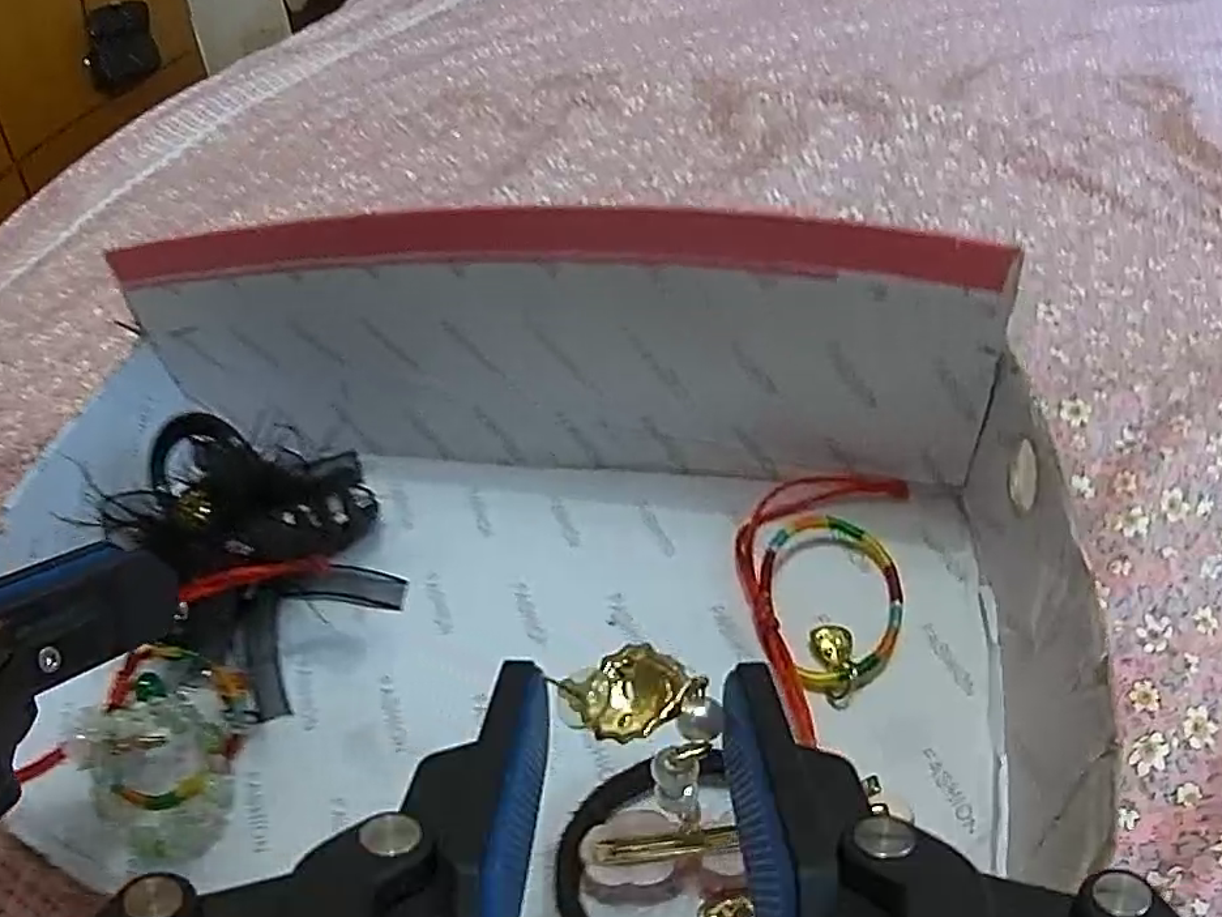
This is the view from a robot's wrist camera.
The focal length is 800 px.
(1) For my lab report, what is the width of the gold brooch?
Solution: 2.0 cm
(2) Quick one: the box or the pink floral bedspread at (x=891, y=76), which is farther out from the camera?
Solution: the pink floral bedspread
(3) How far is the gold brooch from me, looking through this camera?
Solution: 12.4 cm
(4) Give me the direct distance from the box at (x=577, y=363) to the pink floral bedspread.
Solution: 40.0 cm
